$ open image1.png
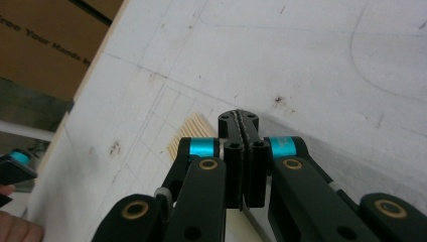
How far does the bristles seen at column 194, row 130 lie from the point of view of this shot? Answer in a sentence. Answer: The depth is 13.4 centimetres.
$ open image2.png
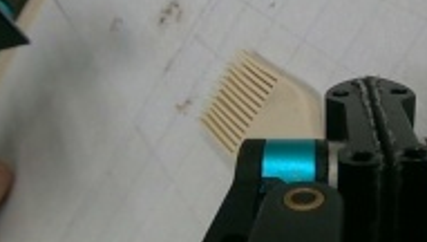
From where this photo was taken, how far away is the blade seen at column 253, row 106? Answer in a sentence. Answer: It's about 16.9 centimetres away.
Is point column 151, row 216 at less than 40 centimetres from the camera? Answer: yes
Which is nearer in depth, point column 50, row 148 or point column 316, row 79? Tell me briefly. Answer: Point column 316, row 79, I think.
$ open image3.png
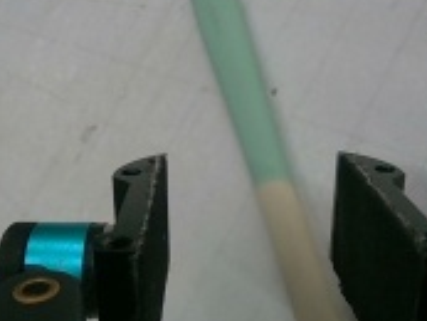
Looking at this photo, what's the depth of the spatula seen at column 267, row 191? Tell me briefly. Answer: 13.6 centimetres or so.
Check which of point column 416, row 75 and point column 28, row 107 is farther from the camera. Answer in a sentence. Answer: I think point column 28, row 107.
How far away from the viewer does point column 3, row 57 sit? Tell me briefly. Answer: About 28.7 centimetres from the camera.
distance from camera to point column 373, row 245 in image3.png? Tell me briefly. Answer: Approximately 8.3 centimetres.
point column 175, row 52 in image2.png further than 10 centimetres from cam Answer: yes
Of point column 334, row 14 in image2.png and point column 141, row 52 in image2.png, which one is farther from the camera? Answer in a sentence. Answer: I think point column 141, row 52 in image2.png.
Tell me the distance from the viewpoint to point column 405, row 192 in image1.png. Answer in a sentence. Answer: I'd say 6.8 centimetres.
